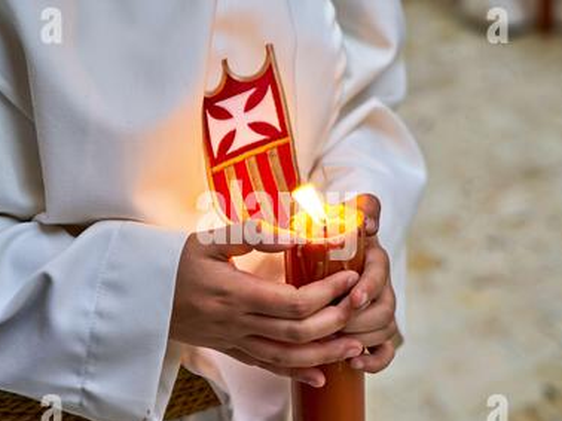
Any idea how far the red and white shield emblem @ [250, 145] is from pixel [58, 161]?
0.5 feet
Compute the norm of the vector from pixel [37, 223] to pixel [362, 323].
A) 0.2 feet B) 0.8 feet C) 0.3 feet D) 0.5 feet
B
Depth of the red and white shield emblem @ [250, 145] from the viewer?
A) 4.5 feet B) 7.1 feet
A
